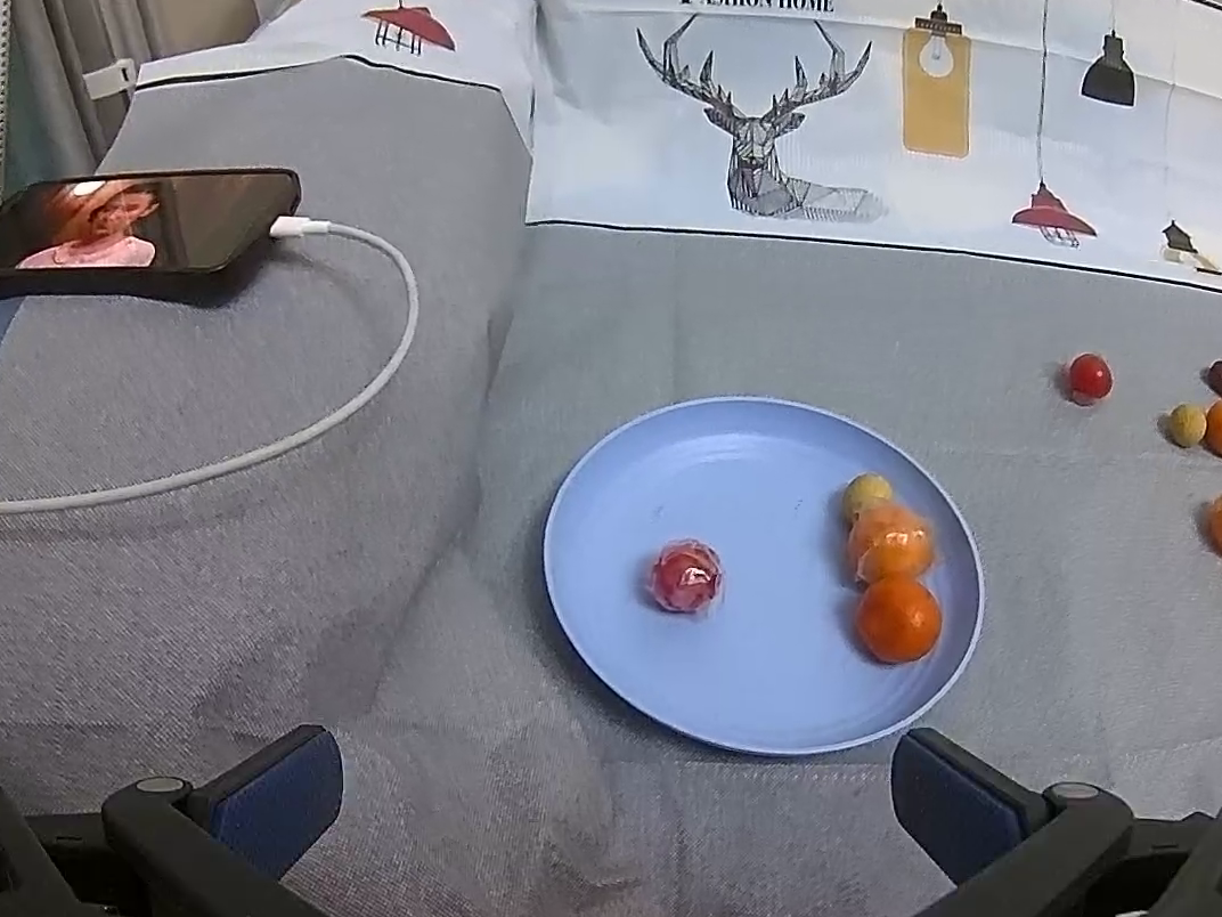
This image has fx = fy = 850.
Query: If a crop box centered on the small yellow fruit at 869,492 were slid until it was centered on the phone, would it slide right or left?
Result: left
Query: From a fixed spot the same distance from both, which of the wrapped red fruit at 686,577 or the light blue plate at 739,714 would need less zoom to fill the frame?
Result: the light blue plate
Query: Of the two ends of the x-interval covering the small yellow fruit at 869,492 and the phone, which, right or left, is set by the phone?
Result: left
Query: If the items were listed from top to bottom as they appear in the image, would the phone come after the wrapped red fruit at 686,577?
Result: no
